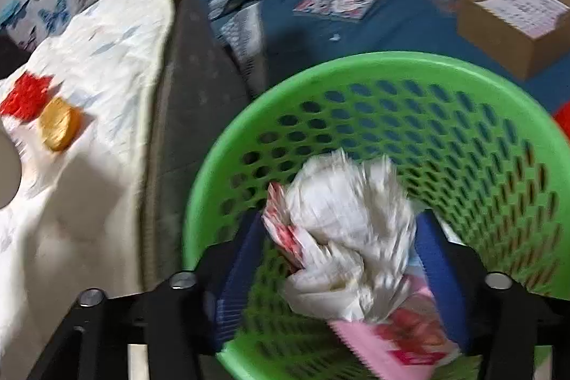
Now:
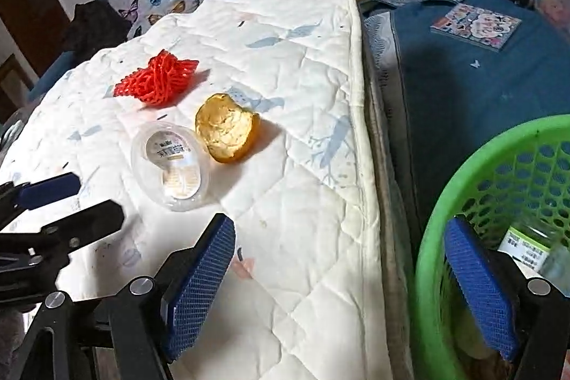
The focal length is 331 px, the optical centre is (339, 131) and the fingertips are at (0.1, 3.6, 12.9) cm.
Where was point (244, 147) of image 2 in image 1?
[67, 136]
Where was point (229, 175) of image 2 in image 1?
[59, 161]
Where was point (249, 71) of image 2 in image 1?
[87, 76]
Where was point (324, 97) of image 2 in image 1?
[125, 84]
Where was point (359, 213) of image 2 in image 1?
[129, 170]
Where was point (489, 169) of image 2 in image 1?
[266, 121]
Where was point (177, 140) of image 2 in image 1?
[18, 137]
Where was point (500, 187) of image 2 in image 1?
[293, 139]
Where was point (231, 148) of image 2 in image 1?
[58, 139]
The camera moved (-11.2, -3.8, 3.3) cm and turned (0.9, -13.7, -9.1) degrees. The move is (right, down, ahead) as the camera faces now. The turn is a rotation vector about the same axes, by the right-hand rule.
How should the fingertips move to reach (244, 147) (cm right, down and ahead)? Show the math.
In image 1: (67, 136)
Lens distortion: too large to triangulate
Depth by eye ≈ 24.2 cm
Right of the camera ≈ -7.1 cm
Down from the camera ≈ 1.2 cm
From the fingertips = (right, down, depth) − fingertips = (-7.1, 1.2, 24.2) − (0.1, 3.6, 12.9) = (-7.2, -2.4, 11.3) cm
Is that point where the fingertips would close? no
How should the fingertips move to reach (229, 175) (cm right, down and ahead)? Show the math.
In image 1: (59, 161)
Lens distortion: too large to triangulate
Depth by eye ≈ 24.2 cm
Right of the camera ≈ -8.5 cm
Down from the camera ≈ 3.3 cm
From the fingertips = (right, down, depth) − fingertips = (-8.5, 3.3, 24.2) − (0.1, 3.6, 12.9) = (-8.6, -0.3, 11.3) cm
Is that point where the fingertips would close? no
